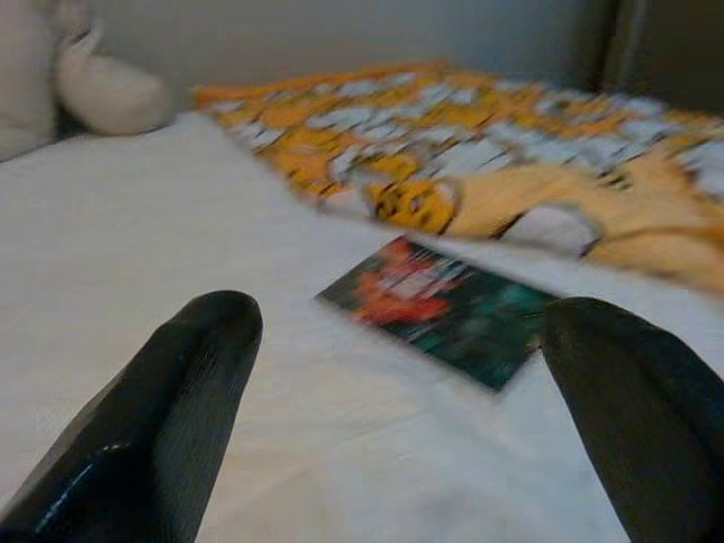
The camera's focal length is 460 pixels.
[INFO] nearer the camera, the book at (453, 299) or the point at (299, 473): point at (299, 473)
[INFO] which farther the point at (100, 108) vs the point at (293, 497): point at (100, 108)
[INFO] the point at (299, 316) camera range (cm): 42.5
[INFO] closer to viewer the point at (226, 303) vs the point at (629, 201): point at (226, 303)
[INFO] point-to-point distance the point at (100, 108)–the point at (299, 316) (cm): 77.3
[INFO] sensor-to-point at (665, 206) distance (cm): 48.5
